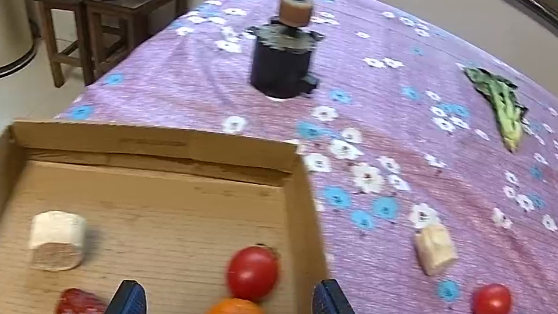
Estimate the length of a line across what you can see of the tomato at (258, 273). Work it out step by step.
Real span ≈ 2.9 cm
Endpoints: (227, 266), (279, 279)
Span in the image = √((279 − 227)² + (279 − 266)²) = 54 px
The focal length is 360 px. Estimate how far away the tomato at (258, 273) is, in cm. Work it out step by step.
Depth = focal length × real span / span in the image = 360 × 2.9 / 54 = 19.3 cm
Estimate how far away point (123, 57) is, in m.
1.412
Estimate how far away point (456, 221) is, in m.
0.256
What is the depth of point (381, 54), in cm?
42.4
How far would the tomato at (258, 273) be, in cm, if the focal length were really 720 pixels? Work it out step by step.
Depth = focal length × real span / span in the image = 720 × 2.9 / 54 = 38.7 cm
